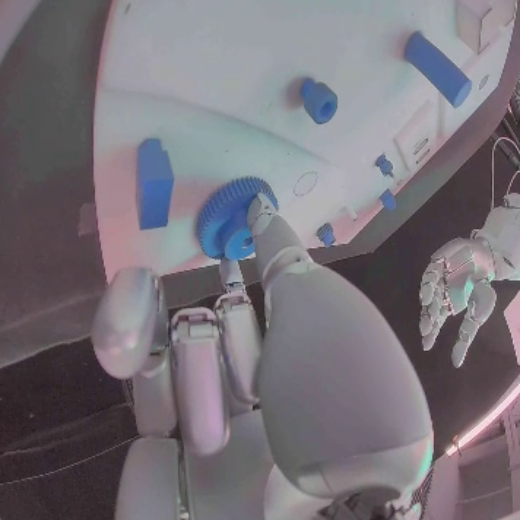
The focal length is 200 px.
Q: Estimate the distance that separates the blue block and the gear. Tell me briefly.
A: roughly 2.5 in
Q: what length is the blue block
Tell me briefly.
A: About 1.2 in.
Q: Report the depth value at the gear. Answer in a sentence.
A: It's about 4.7 in away.
